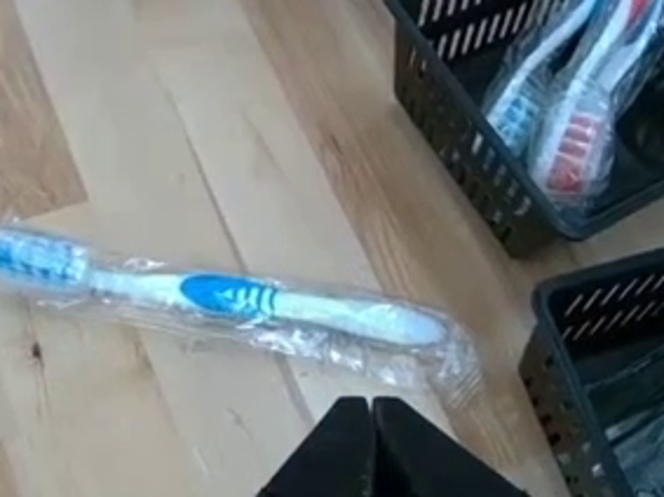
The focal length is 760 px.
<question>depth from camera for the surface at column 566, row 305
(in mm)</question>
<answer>The camera is 237 mm from the surface at column 566, row 305.</answer>
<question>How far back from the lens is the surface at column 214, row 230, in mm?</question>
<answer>The surface at column 214, row 230 sits about 276 mm away.</answer>
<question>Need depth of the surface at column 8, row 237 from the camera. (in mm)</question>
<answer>250 mm, roughly.</answer>
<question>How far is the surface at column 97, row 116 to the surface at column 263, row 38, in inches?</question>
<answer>Estimated: 3.0 in.</answer>
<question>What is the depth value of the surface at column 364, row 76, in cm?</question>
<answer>It's roughly 32.0 cm from the lens.</answer>
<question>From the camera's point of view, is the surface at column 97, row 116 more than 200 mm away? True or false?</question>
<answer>true</answer>
